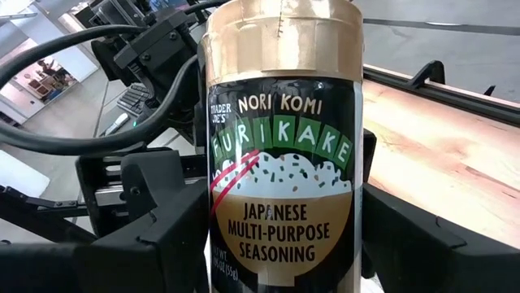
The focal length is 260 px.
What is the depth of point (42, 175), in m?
3.494
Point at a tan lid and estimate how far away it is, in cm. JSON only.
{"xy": [271, 37], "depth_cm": 7.5}
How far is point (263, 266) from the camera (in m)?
0.078
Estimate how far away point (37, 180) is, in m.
3.461
